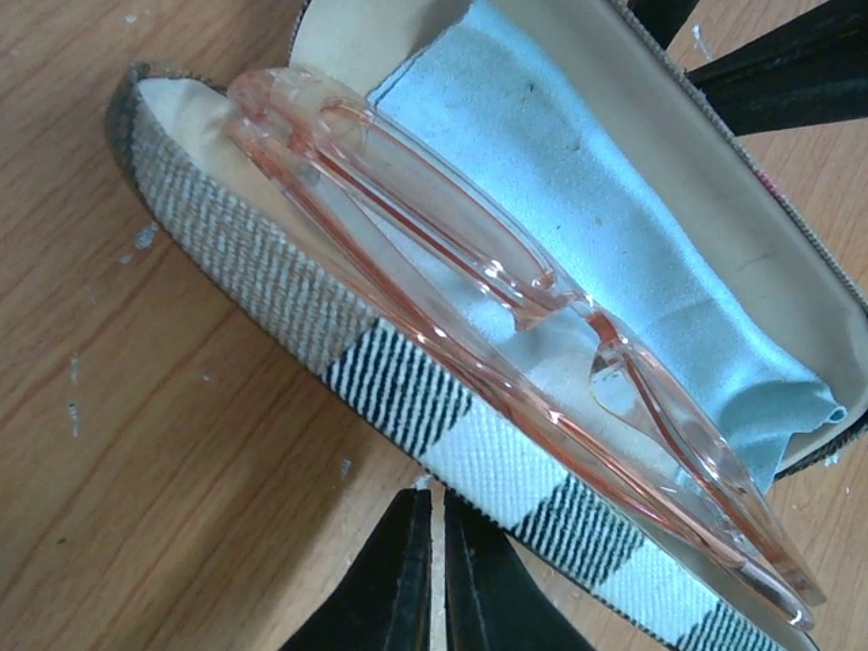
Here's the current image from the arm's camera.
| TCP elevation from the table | 1.0 in |
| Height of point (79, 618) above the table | 0.0 in |
